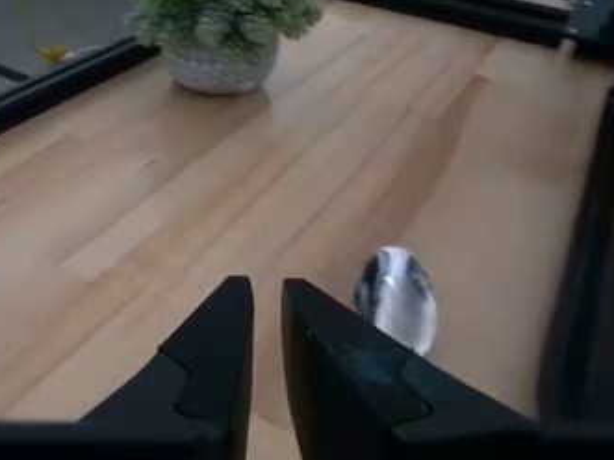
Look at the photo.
<question>What's the camera's distance to the point at [340, 297] (centimetres)?</question>
<answer>31.9 centimeters</answer>
<question>What's the camera's distance to the point at [492, 147] (centimetres)?</question>
<answer>46.7 centimeters</answer>
<question>What's the camera's distance to the point at [4, 264] (centimetres)?</question>
<answer>30.3 centimeters</answer>
